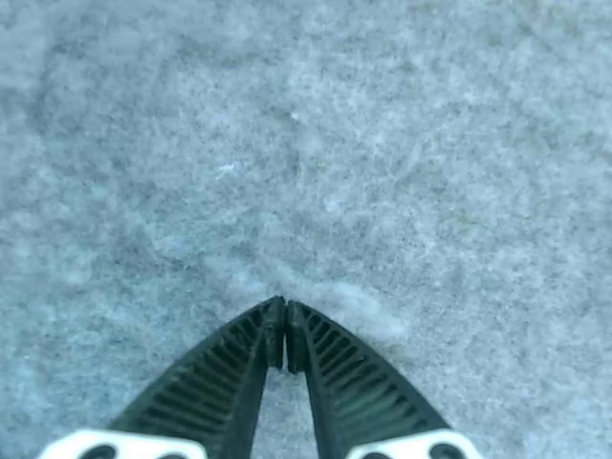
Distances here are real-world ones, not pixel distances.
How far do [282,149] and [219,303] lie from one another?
0.173ft

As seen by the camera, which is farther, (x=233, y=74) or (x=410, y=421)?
(x=233, y=74)

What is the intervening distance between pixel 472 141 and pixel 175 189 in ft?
0.321

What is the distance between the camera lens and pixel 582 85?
14.6 cm

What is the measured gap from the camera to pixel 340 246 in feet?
0.445

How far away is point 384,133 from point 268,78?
0.140ft

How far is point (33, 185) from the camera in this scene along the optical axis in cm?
13.5

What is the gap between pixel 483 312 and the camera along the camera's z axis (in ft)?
0.443

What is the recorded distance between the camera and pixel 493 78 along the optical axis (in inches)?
5.73

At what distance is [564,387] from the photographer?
0.133 m

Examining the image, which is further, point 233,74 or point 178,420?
point 233,74

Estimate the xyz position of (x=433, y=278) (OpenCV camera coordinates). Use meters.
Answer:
(0.037, 0.015, 0.135)

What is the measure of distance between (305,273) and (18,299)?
0.286 feet

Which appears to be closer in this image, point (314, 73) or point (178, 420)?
point (178, 420)

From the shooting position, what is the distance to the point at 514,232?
0.138m

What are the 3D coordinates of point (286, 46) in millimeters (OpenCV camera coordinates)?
(-10, -61, 145)

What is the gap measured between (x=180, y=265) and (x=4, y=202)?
5.8 centimetres

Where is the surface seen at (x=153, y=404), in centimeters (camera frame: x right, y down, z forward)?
(-3.2, 3.4, 8.5)

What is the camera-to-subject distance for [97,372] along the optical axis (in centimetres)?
12.9

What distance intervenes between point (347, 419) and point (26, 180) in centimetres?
12.2

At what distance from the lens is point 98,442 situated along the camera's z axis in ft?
0.233
